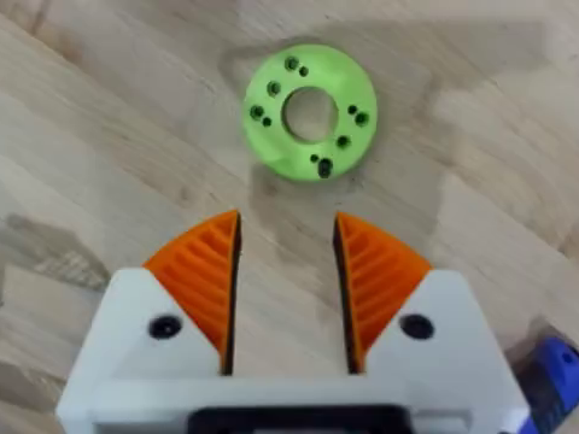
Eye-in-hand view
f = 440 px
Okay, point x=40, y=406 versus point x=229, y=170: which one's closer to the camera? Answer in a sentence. When point x=40, y=406 and point x=229, y=170 are compared by distance to the camera, the closer is point x=229, y=170.
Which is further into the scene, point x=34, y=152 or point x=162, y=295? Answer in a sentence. From the camera's viewpoint, the farther of point x=34, y=152 and point x=162, y=295 is point x=34, y=152.
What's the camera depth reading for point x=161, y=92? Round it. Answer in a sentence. Seen from the camera, point x=161, y=92 lies at a depth of 12 in.
